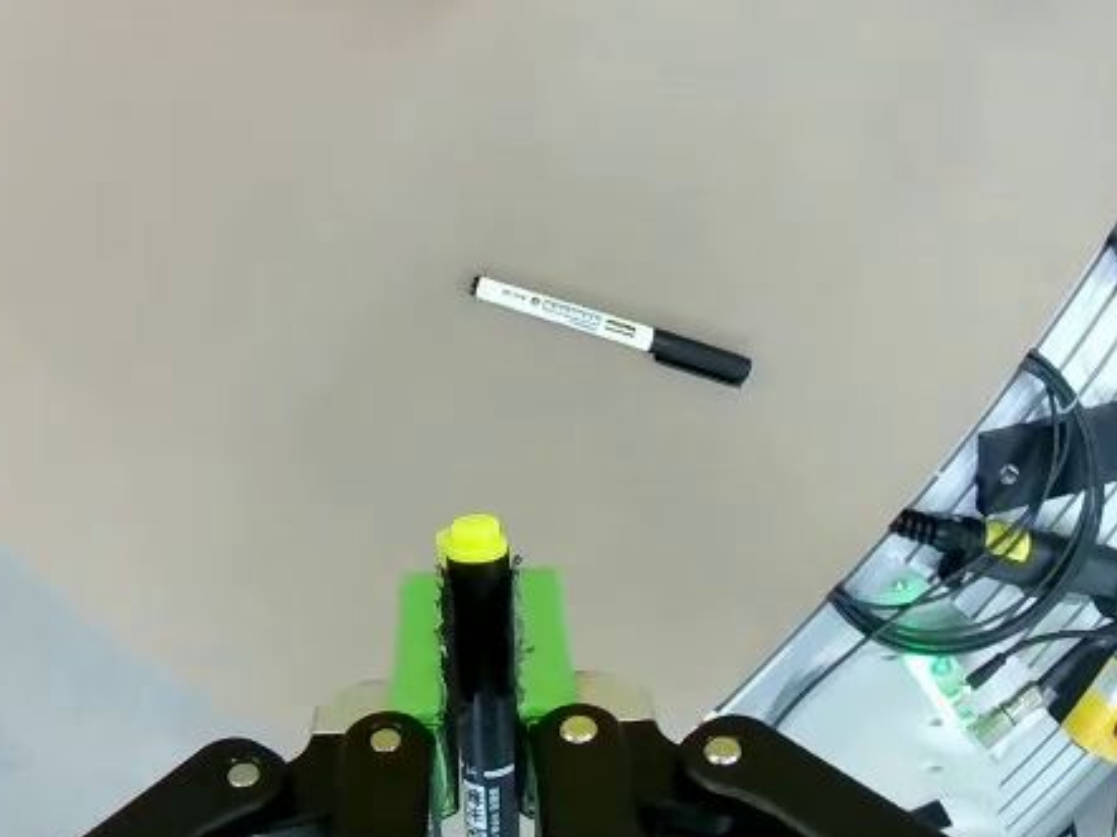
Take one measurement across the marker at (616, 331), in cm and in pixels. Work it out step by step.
Physical size ≈ 13.9 cm
Endpoints: (472, 283), (747, 375)
Apparent size = √((747 - 472)² + (375 - 283)²) = 290 px
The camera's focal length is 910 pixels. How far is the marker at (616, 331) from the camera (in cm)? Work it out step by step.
Distance = focal length · physical size / apparent size = 910 · 13.9 / 290 = 43.6 cm
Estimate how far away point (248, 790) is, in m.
0.101
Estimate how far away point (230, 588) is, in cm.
48.2
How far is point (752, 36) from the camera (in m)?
0.387
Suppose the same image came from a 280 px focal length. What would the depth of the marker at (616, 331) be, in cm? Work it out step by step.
Distance = focal length · physical size / apparent size = 280 · 13.9 / 290 = 13.4 cm
